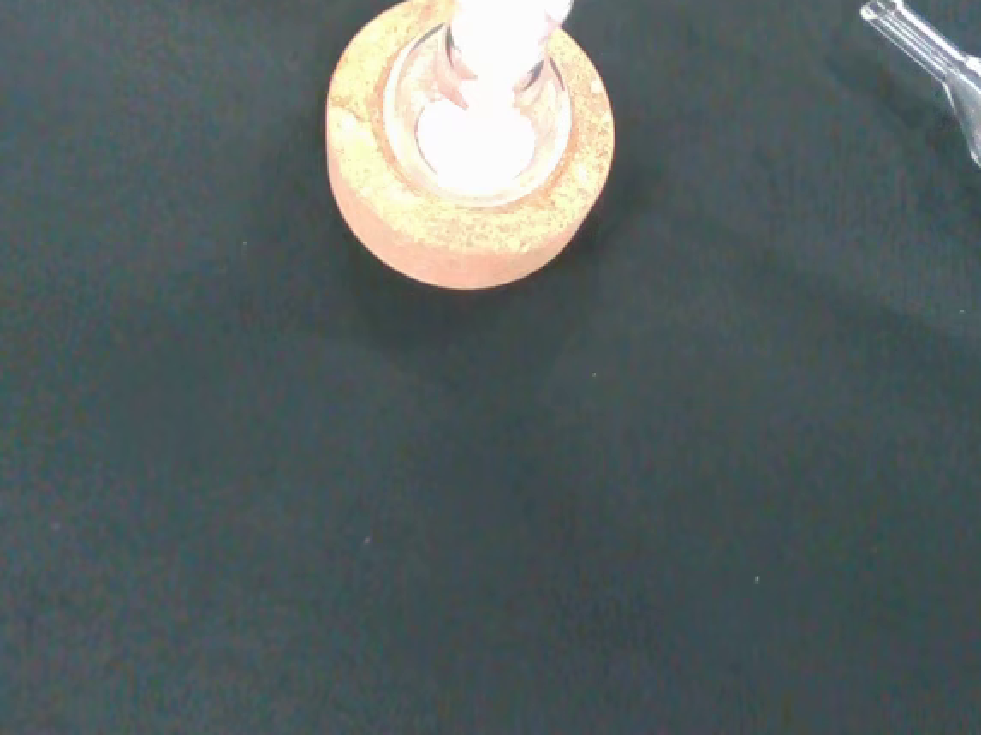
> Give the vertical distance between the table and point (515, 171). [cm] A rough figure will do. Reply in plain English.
Its height is 3cm.
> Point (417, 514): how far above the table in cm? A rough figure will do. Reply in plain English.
Its height is 0cm.
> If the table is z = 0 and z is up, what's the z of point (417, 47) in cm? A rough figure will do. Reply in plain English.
It's 4cm up.
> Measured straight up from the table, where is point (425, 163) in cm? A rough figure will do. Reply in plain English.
Its height is 3cm.
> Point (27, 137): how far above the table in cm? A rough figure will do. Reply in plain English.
It's 0cm up.
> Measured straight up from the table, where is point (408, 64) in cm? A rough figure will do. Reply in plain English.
Its height is 4cm.
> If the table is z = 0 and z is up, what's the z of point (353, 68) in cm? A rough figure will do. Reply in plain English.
Its height is 3cm.
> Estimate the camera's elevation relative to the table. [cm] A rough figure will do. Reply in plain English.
It's 29cm up.
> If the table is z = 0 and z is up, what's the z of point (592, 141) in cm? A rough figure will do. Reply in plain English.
Its height is 3cm.
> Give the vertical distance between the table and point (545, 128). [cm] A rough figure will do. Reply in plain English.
It's 3cm up.
